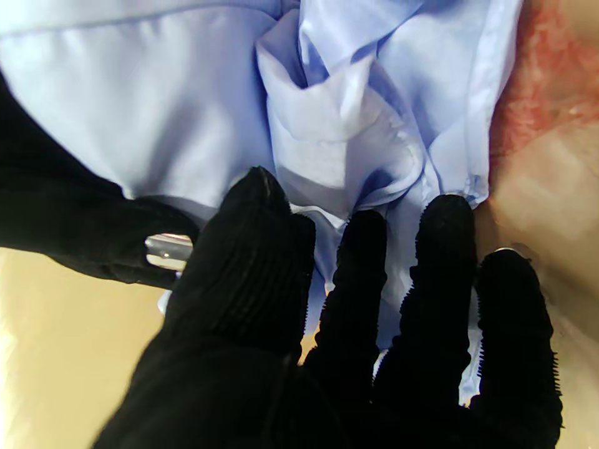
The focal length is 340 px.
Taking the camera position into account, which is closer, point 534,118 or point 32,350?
point 534,118

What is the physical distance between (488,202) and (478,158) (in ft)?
0.080

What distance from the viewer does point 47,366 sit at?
377 millimetres

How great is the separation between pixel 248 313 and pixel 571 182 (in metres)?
0.095

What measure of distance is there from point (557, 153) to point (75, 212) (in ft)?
0.492

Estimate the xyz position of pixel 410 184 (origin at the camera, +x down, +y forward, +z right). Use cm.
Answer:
(-1.4, 12.2, 4.0)

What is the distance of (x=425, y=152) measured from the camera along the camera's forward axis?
0.115 meters

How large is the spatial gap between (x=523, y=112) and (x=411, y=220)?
49 mm

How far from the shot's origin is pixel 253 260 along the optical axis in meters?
0.069

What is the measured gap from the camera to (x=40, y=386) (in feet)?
1.194

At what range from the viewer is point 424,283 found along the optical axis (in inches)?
4.16

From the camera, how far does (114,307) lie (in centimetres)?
42.4

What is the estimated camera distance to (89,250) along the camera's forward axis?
117 millimetres

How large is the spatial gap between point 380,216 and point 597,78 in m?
0.072

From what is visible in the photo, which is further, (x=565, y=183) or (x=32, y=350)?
(x=32, y=350)

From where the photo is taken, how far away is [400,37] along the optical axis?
10.2 centimetres

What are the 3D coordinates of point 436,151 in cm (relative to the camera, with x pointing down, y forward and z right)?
(-2.4, 11.4, 4.6)

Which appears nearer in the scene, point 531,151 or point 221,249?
point 221,249

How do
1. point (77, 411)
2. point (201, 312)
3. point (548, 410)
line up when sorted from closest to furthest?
1. point (201, 312)
2. point (548, 410)
3. point (77, 411)

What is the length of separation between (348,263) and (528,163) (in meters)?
0.065

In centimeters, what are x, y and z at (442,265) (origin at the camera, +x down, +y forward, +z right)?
(1.3, 10.4, 4.4)

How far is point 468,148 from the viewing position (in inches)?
4.20

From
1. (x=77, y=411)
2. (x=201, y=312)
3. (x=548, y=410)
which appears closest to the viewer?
(x=201, y=312)
